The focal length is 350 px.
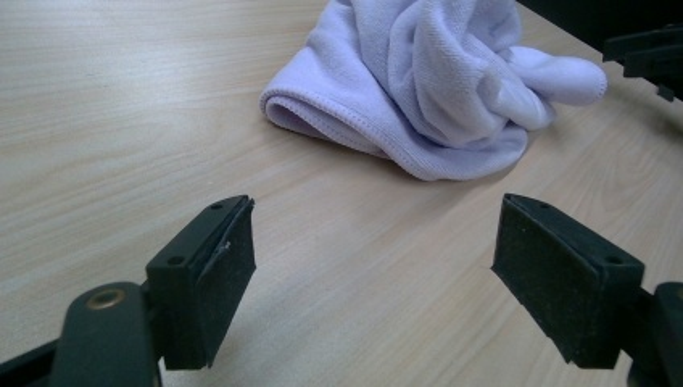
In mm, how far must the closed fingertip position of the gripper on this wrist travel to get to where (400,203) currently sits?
83

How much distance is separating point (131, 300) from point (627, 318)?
93 mm

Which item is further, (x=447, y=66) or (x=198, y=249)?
(x=447, y=66)

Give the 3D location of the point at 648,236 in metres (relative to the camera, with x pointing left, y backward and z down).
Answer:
(-0.218, -0.247, 0.030)

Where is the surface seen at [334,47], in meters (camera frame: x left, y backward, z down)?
(0.004, -0.202, -0.085)

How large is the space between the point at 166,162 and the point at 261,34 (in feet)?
0.471

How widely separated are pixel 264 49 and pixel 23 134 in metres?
0.151

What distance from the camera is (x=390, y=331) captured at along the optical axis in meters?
0.145

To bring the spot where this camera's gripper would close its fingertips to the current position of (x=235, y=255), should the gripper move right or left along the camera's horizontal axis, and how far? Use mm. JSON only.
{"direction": "left", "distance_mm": 36}

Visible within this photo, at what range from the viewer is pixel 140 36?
0.216 meters

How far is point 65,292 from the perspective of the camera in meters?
0.118

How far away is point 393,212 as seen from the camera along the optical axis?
0.618ft

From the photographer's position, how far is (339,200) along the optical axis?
18.2 centimetres

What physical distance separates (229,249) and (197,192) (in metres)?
0.086

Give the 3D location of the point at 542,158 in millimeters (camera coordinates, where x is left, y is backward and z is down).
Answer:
(-158, -274, -28)

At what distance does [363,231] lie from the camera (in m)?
0.174

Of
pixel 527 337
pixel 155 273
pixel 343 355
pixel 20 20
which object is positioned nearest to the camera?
pixel 155 273

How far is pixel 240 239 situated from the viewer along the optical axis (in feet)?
0.294

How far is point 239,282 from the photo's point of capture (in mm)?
90

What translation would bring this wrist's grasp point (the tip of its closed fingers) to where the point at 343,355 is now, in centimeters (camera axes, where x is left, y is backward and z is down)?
(0.9, -1.9, 5.4)

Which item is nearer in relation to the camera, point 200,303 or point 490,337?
point 200,303

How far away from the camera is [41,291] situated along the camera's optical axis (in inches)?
4.58

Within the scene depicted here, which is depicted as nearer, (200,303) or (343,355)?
(200,303)

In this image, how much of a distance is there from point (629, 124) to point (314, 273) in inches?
15.75

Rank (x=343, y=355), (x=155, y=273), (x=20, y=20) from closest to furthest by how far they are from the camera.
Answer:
(x=155, y=273)
(x=343, y=355)
(x=20, y=20)

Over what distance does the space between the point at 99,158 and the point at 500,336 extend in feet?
0.647

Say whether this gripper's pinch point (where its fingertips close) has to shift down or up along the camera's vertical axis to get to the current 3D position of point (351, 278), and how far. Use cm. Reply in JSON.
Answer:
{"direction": "down", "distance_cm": 3.0}
